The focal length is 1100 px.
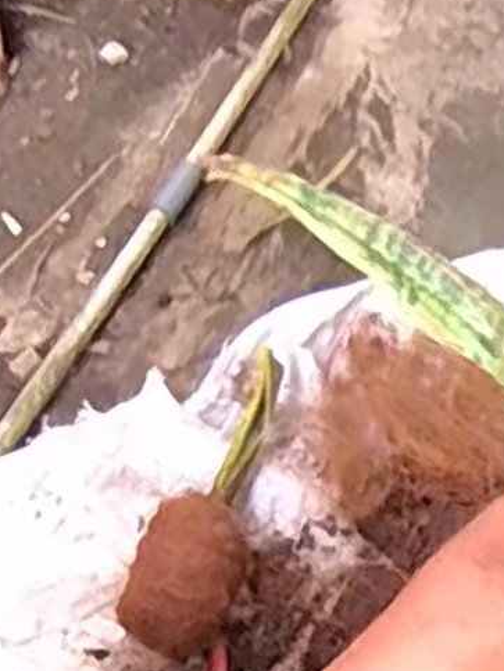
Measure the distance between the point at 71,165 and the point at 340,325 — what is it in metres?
0.338

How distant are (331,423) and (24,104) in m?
0.518

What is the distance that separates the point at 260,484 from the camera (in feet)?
2.878

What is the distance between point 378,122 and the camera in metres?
1.138

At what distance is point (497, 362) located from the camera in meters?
0.386

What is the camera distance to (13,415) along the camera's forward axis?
91.5cm

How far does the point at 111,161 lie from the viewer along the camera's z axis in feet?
3.654

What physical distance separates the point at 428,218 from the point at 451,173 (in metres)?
0.064

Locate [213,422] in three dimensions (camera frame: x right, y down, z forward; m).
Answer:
(-0.032, 0.073, 0.918)

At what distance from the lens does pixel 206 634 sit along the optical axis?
77.0 centimetres

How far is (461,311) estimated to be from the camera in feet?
1.277

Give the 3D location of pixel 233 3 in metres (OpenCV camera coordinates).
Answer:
(-0.018, -0.369, 1.263)

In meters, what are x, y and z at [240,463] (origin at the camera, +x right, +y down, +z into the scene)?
(-0.008, 0.101, 0.856)

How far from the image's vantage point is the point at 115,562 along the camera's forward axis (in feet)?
2.748

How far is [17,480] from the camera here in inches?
33.94
